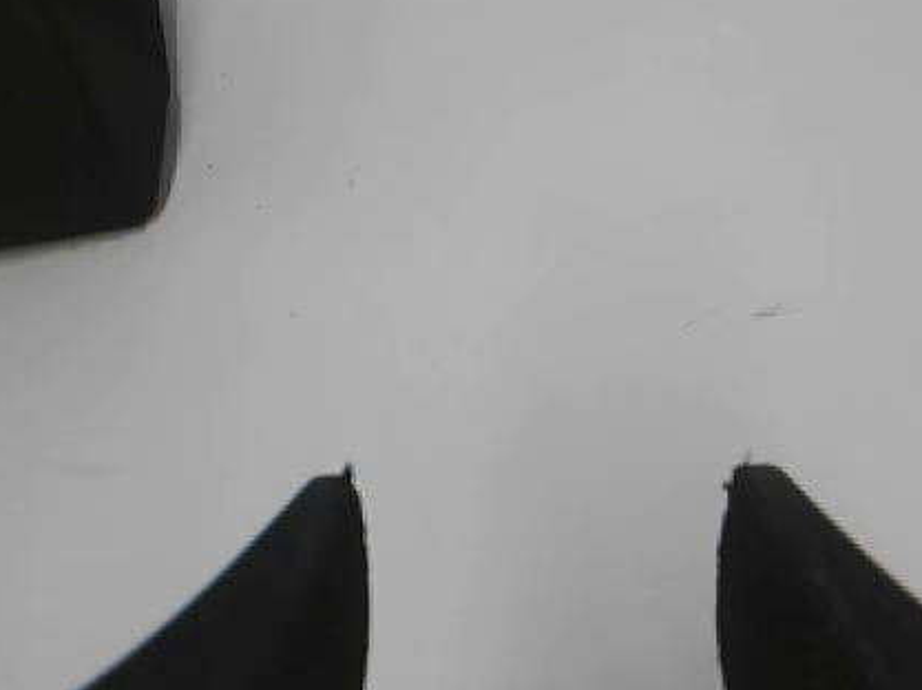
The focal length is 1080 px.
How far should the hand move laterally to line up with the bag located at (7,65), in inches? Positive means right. -6.4
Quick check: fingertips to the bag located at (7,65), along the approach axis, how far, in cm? 24.5
